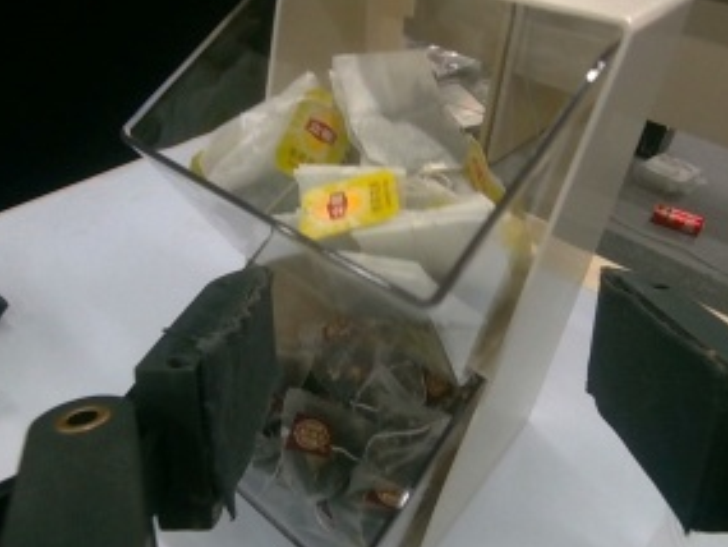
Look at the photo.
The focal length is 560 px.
closer to viewer the yellow-labelled bag @ column 351, row 203 vs the spot at pixel column 501, row 141: yellow-labelled bag @ column 351, row 203
dist the box @ column 558, row 215 to the yellow-labelled bag @ column 351, row 203 (cm): 6.6
the spot at pixel column 719, row 205 or the box @ column 558, row 215 farther away: spot at pixel column 719, row 205
farther from lens, the spot at pixel column 88, row 200 or the spot at pixel column 369, row 93: spot at pixel column 88, row 200
depth to the spot at pixel column 690, row 474 (cm): 7.2
spatial distance the spot at pixel column 501, row 141 to the spot at pixel column 445, row 295 (cm): 10.6
estimated depth of the spot at pixel column 445, row 295 (cm): 13.3
